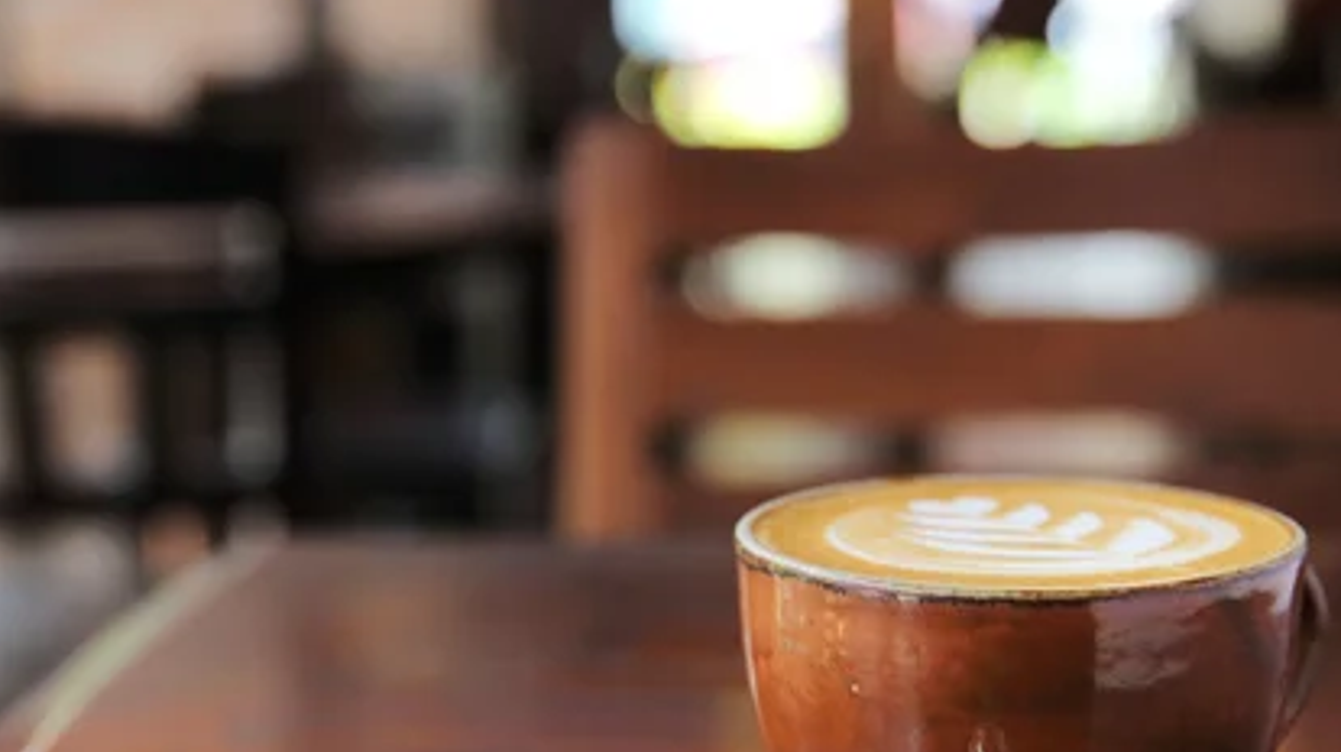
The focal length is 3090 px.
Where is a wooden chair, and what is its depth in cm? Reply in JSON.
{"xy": [953, 361], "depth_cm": 128.0}
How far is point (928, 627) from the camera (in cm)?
59.4
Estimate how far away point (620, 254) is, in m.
1.30
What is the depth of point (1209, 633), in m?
0.60
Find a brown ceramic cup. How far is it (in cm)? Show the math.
Location: (1021, 701)
Edge pixels: (762, 714), (1306, 695)
Apparent size = √((1306 - 762)² + (714 - 695)²) = 544 px
Real size ≈ 10.6 cm
Distance from the camera = focal length · real size / apparent size = 3090 · 10.6 / 544 = 60.2 cm
